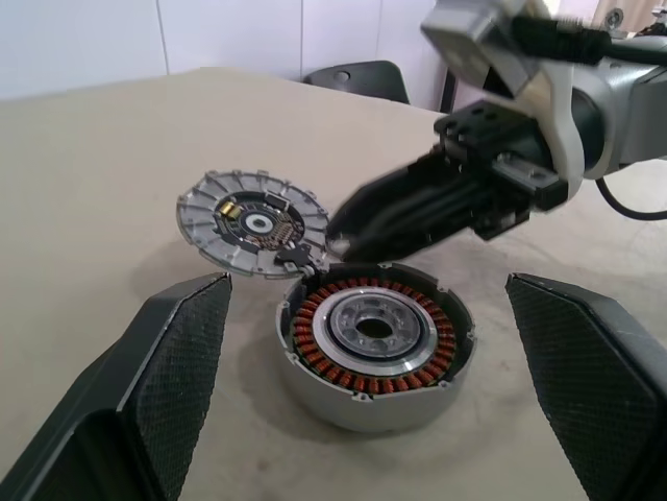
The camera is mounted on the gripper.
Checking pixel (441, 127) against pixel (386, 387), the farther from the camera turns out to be pixel (441, 127).
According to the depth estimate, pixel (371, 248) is 199 millimeters from the camera.
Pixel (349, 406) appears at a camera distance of 159 millimeters.
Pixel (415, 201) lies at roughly 191 millimeters from the camera.
